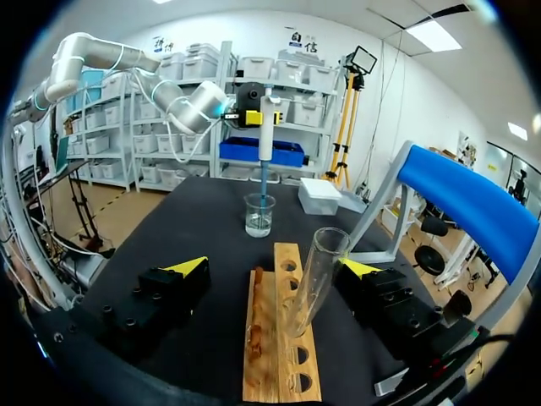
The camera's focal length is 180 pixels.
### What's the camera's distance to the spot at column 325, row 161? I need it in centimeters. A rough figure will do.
180

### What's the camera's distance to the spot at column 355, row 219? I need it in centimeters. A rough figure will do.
51

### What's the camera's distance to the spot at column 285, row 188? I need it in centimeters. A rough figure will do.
66

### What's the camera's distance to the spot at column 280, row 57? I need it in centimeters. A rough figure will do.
171

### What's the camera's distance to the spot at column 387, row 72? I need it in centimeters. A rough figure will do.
171

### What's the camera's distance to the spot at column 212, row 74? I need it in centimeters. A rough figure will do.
157

